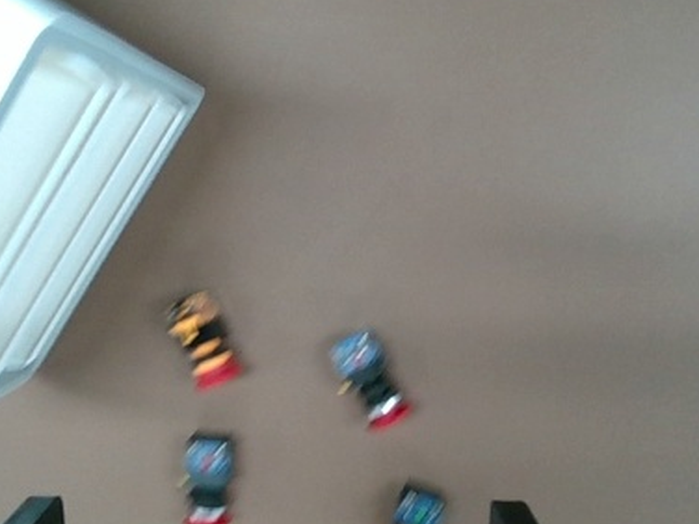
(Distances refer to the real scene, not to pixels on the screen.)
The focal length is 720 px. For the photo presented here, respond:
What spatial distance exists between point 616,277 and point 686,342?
80mm

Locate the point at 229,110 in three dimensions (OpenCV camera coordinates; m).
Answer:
(-0.098, -0.123, 0.583)

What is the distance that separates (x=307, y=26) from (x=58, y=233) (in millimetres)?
253

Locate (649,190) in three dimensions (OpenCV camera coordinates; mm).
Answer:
(239, -57, 582)

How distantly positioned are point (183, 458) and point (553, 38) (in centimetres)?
46.1

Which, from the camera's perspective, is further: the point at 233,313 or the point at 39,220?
the point at 233,313

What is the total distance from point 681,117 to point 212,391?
0.440 m

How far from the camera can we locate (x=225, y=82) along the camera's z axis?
58.1 centimetres

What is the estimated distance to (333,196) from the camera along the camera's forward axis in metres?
0.588

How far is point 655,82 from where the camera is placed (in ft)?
1.882

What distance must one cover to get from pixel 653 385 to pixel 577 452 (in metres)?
0.083

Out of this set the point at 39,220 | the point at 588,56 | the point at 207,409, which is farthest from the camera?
the point at 207,409

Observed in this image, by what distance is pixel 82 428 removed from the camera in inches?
24.19

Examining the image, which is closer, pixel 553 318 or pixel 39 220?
pixel 39 220

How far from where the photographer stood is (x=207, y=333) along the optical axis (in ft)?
1.905

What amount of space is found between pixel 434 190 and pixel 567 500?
0.285 meters

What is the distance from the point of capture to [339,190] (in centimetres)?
58.8

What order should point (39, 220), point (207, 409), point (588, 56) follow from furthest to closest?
point (207, 409) → point (588, 56) → point (39, 220)

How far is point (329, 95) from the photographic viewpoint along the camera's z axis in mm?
580

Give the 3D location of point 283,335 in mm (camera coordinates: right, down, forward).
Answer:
(-55, 61, 601)

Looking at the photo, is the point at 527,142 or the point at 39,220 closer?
the point at 39,220

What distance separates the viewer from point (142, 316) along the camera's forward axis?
0.603 meters

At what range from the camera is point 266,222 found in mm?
592
